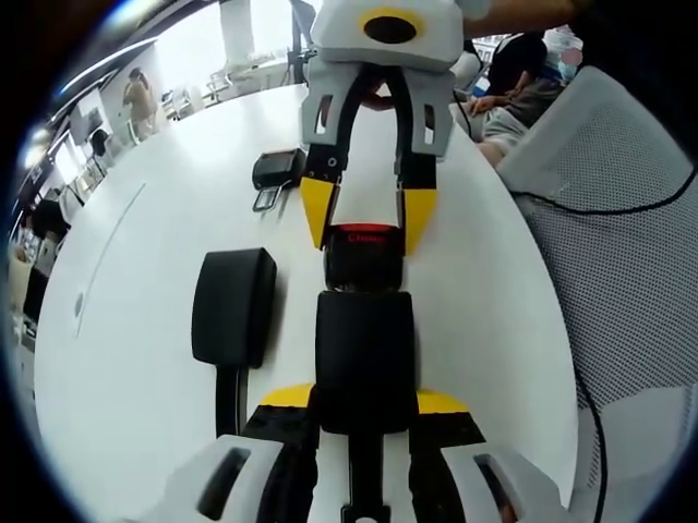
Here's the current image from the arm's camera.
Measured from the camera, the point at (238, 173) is 22.9 cm away.
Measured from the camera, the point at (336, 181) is 13.6 cm away.
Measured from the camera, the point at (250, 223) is 18.8 cm away.
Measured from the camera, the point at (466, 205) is 20.4 cm away.
